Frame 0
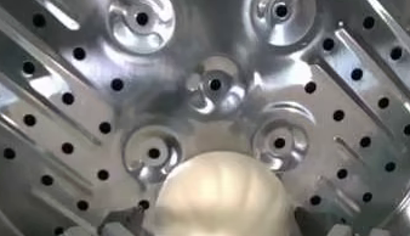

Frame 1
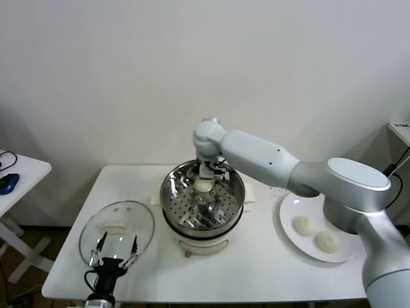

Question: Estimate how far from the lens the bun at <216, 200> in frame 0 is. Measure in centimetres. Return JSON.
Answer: {"value_cm": 22.5}

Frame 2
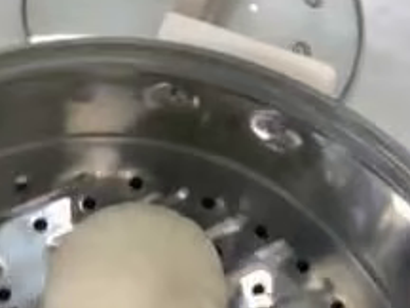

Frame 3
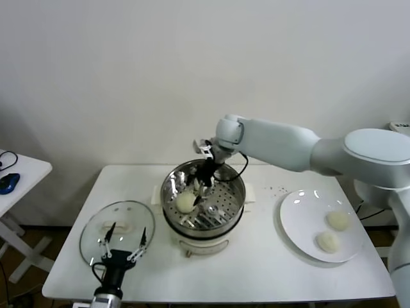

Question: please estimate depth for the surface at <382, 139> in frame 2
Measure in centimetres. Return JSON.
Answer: {"value_cm": 24.6}

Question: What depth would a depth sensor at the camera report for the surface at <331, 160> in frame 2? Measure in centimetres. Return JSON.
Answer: {"value_cm": 26.3}

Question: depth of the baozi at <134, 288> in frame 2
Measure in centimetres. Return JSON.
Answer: {"value_cm": 23.0}

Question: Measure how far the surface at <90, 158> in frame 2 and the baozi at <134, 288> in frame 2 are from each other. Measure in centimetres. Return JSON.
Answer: {"value_cm": 8.6}

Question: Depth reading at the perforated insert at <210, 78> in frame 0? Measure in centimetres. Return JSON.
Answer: {"value_cm": 21.4}

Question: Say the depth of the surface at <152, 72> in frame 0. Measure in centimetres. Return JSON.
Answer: {"value_cm": 21.1}

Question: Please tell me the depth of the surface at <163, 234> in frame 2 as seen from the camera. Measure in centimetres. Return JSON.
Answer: {"value_cm": 24.5}

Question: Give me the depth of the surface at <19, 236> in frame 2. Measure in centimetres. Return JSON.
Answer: {"value_cm": 27.4}

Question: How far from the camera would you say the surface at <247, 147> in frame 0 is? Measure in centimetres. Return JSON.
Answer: {"value_cm": 22.6}

